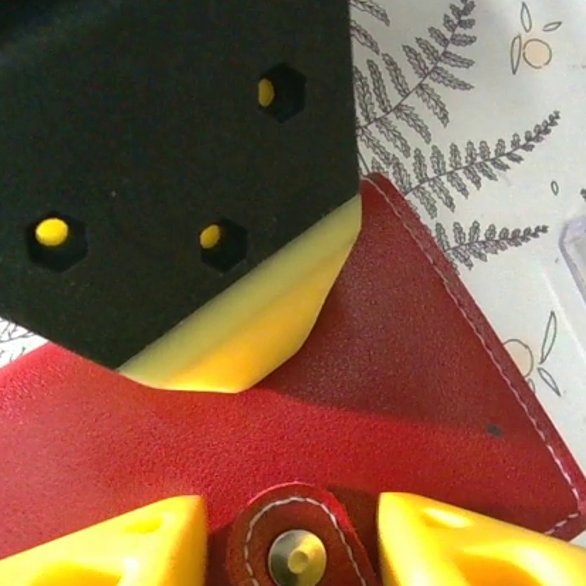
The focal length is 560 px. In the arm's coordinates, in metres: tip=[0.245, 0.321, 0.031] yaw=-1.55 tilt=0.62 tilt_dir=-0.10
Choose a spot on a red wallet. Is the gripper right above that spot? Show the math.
Red wallet: pixel (403, 395)
Going straight down, the gripper lands at: (293, 521)
Error right in the image ≈ 0.020 m
Error up in the image ≈ 0.021 m
Image right, in the arm's axes = (cos(yaw), sin(yaw)) = (cos(-1.55), sin(-1.55)) = (0.021, -1.000)
Image up, in the arm's axes = (-sin(yaw), cos(yaw)) = (1.000, 0.021)
Move = error right × image right + error up × image up = 0.020 × (0.021, -1.000) + 0.021 × (1.000, 0.021) = (0.021, -0.020) m
Goal = tip + move = (0.245, 0.321) + (0.021, -0.020) = (0.266, 0.301) m
Length of the move = √(0.021² + (-0.020)²) = 0.029 m
Lined up (within 0.02 m)? 0.029 ≥ 0.02, so no
